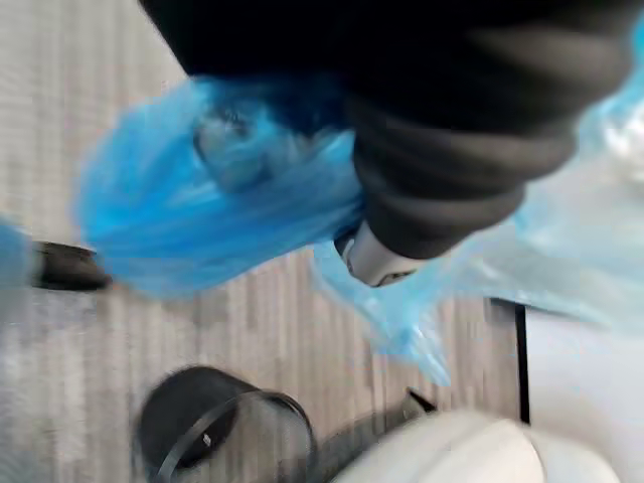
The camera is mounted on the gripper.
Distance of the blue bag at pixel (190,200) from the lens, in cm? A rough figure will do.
~10 cm
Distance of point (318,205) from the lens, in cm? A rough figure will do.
~9 cm
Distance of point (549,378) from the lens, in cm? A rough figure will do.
~145 cm
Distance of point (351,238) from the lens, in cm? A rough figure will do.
~10 cm
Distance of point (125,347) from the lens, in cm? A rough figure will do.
~51 cm
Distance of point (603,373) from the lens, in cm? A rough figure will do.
~131 cm
